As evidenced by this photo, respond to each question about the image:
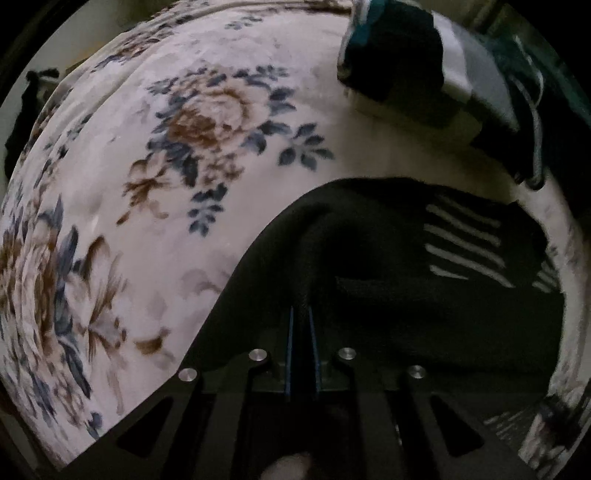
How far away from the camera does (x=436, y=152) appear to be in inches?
7.63

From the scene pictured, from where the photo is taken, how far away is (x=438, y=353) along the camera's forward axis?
10.6 cm

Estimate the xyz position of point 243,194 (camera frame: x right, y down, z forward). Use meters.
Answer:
(-0.040, -0.044, 0.168)

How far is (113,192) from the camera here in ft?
0.495

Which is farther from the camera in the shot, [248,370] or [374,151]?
[374,151]

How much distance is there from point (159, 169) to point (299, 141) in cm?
12.4

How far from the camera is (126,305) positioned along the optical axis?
0.135 metres

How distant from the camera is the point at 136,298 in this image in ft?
0.451

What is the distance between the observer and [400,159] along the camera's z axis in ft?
0.619

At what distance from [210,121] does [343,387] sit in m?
0.222

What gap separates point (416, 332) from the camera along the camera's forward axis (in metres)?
0.114

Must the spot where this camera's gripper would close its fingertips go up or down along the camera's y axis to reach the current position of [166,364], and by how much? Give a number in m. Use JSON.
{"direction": "down", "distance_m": 0.048}

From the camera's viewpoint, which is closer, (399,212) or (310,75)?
(399,212)

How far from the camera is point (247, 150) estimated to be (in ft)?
0.574

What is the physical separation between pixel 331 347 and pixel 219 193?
0.138 meters

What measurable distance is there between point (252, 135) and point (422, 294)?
0.594 feet

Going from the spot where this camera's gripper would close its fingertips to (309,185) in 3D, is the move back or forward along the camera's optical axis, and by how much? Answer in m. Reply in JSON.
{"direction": "forward", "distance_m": 0.043}

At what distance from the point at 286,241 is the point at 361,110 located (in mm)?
164

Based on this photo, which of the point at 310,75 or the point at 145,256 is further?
the point at 310,75

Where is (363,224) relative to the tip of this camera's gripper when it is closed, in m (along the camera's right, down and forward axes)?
(0.042, -0.051, 0.004)

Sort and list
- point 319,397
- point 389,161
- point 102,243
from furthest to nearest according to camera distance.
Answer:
point 389,161 → point 102,243 → point 319,397

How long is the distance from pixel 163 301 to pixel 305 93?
9.19 inches

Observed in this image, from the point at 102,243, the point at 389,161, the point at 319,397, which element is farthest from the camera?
the point at 389,161

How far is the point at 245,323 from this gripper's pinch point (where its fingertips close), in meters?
0.033

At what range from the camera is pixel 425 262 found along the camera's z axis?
0.137 metres

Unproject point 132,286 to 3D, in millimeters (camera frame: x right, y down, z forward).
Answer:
(-124, 27, 139)

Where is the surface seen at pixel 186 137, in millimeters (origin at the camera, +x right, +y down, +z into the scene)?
(-99, -103, 170)
